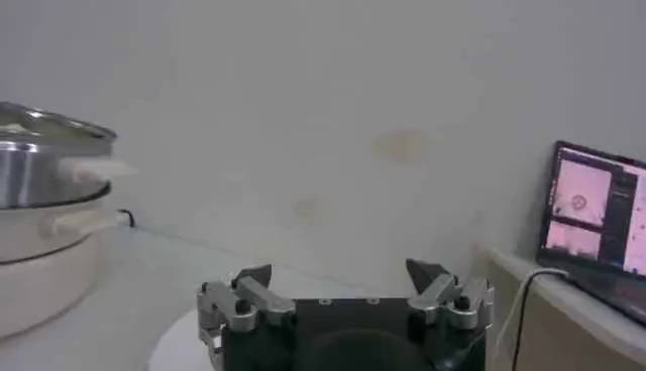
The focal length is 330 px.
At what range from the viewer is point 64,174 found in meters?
0.34

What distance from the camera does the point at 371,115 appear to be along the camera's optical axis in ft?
2.17

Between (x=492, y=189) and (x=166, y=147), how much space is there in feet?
2.24

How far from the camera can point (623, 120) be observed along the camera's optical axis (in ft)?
2.17

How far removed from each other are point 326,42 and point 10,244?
56.3 centimetres

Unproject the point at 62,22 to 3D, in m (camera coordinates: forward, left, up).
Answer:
(0.661, 0.535, 0.341)

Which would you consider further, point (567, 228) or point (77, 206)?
point (567, 228)

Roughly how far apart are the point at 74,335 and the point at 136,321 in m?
0.07

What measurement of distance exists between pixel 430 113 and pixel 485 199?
212 millimetres

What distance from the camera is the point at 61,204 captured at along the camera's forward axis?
1.124 ft

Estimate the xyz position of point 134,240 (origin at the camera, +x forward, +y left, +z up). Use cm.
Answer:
(64.8, 37.8, -9.9)

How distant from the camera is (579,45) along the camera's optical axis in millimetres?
636

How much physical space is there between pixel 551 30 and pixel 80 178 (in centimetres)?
81.1

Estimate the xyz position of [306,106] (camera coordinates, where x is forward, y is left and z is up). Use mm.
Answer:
(661, 38, 168)

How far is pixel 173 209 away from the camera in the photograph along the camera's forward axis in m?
0.70

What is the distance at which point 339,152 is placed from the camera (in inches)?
26.50

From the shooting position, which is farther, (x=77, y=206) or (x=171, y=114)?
(x=171, y=114)

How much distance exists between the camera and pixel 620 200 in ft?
2.16

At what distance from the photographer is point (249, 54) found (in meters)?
0.65

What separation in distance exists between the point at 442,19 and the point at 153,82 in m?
0.59
